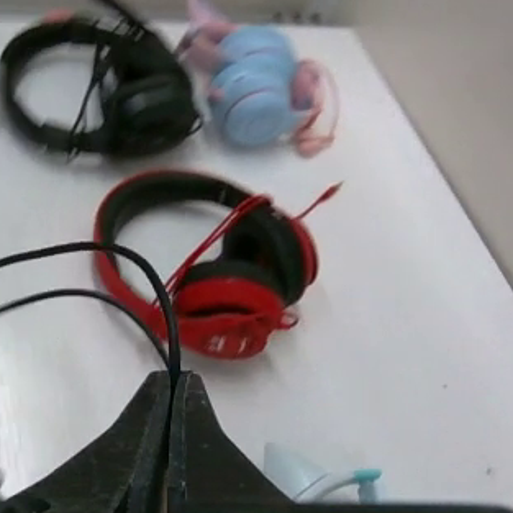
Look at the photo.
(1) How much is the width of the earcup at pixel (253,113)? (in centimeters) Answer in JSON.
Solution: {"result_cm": 7.7}
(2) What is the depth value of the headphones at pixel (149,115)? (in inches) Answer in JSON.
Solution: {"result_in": 22.3}
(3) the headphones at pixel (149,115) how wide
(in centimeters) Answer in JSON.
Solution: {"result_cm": 16.3}
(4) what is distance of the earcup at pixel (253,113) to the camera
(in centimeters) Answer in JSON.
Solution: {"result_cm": 61.5}
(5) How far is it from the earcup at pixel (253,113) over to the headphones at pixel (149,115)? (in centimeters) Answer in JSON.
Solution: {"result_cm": 10.8}
